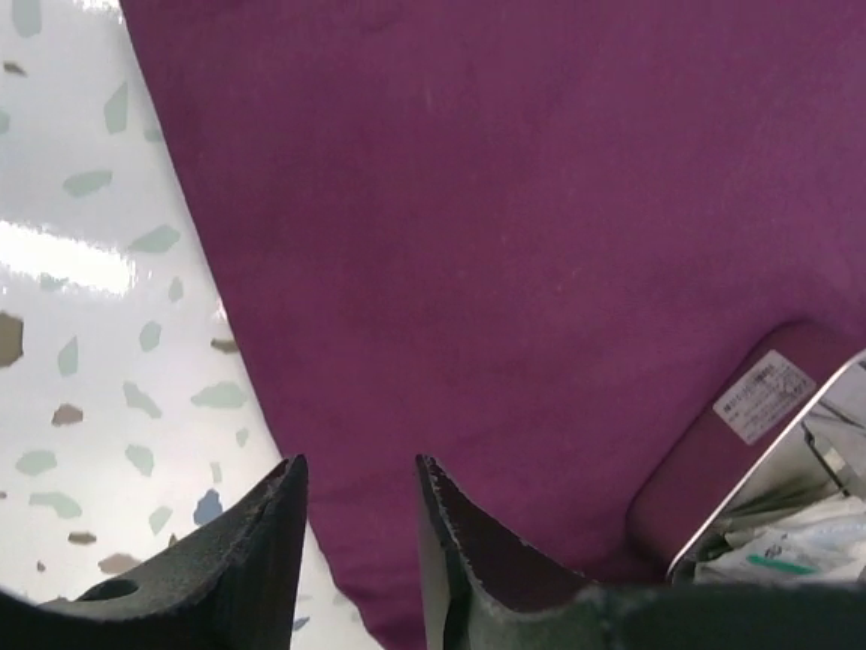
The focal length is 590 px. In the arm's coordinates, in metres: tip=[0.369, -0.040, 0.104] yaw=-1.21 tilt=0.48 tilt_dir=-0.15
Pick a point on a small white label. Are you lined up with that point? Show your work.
Small white label: pixel (773, 387)
Where the gripper would land: (315, 339)
Gap right in the picture ≈ 0.210 m
Gap up in the picture ≈ -0.036 m
Picture right, in the arm's axes = (cos(yaw), sin(yaw)) = (cos(-1.21), sin(-1.21)) = (0.353, -0.936)
Picture up, in the arm's axes = (-sin(yaw), cos(yaw)) = (0.936, 0.353)
Move = gap right * picture right + gap up * picture up = 0.210 * (0.353, -0.936) + (-0.036) * (0.936, 0.353) = (0.040, -0.209) m
Goal = tip + move = (0.369, -0.040) + (0.040, -0.209) = (0.409, -0.249) m
Length of the move = sqrt(0.040^2 + (-0.209)^2) = 0.213 m
Lined up (within 0.02 m)? 0.213 >= 0.02, so no
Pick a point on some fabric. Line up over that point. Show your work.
Fabric: pixel (502, 229)
Where the gripper would land: (315, 339)
Gap right in the picture ≈ 0.073 m
Gap up in the picture ≈ 0.039 m
Picture right, in the arm's axes = (cos(yaw), sin(yaw)) = (cos(-1.21), sin(-1.21)) = (0.353, -0.936)
Picture up, in the arm's axes = (-sin(yaw), cos(yaw)) = (0.936, 0.353)
Move = gap right * picture right + gap up * picture up = 0.073 * (0.353, -0.936) + 0.039 * (0.936, 0.353) = (0.062, -0.055) m
Goal = tip + move = (0.369, -0.040) + (0.062, -0.055) = (0.431, -0.095) m
Length of the move = sqrt(0.062^2 + (-0.055)^2) = 0.083 m
Already lined up (within 0.02 m)? 0.083 >= 0.02, so no
